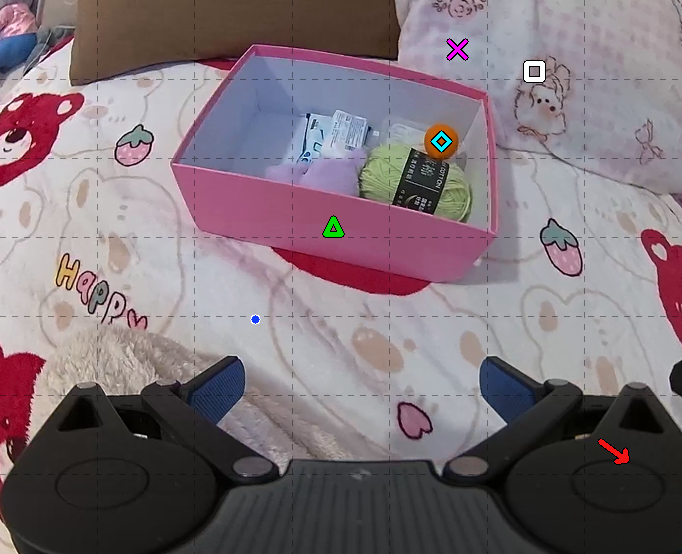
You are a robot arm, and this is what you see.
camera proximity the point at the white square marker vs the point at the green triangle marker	the point at the green triangle marker
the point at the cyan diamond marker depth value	0.388 m
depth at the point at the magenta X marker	0.390 m
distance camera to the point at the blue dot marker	0.344 m
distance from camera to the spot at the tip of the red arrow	0.048 m
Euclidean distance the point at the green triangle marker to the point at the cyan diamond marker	0.175 m
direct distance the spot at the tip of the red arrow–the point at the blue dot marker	0.326 m
